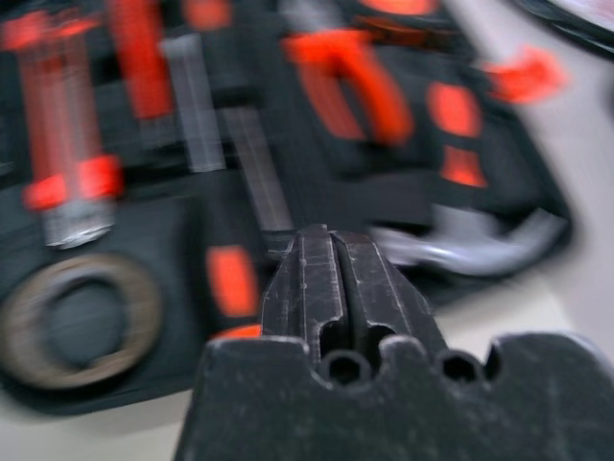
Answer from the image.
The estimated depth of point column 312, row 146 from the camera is 7.7 in.
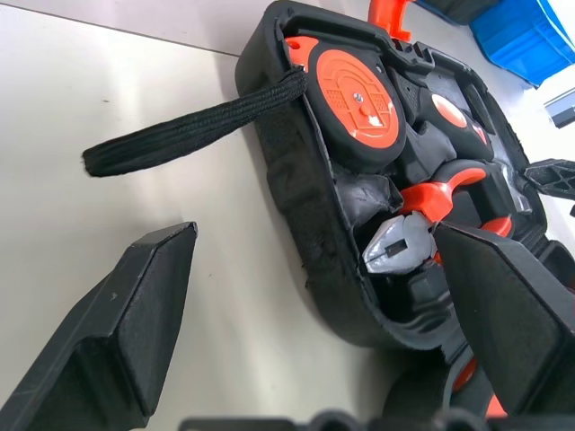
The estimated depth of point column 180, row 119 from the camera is 3.2 in.
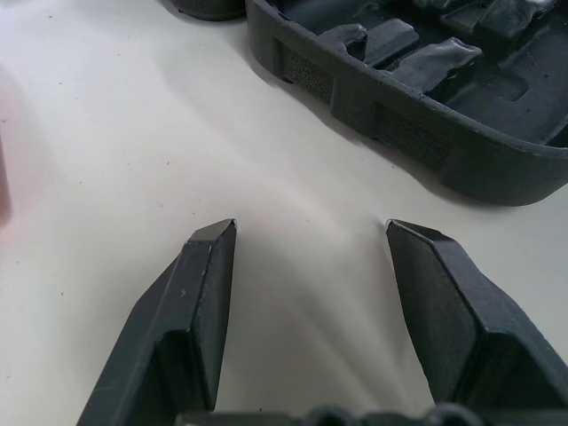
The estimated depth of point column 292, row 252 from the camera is 4.3 in.
